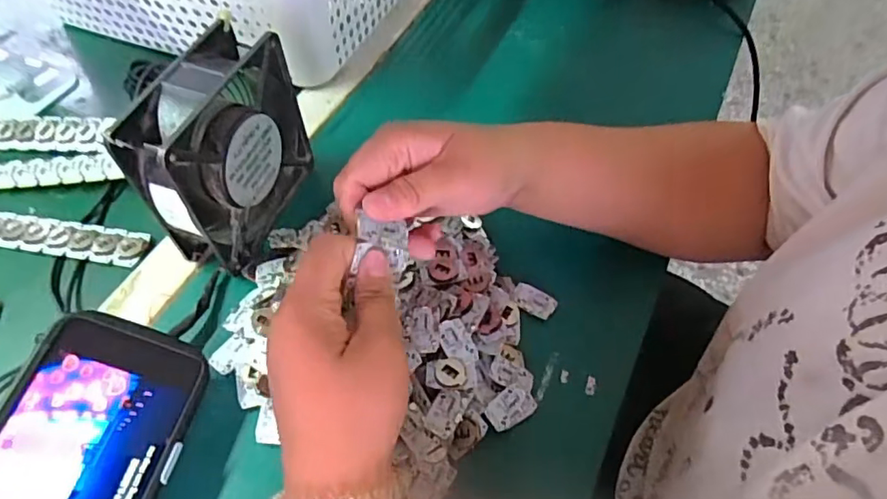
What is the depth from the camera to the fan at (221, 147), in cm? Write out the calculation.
Opposite edges: (278, 36), (131, 185)
Actual size across the view ≈ 13.9 cm
Size in pixels = √((278 − 131)² + (185 − 36)²) = 209 px
Focal length ≈ 550 px
Depth = focal length × actual size ÷ size in pixels = 550 × 13.9 ÷ 209 = 36.6 cm
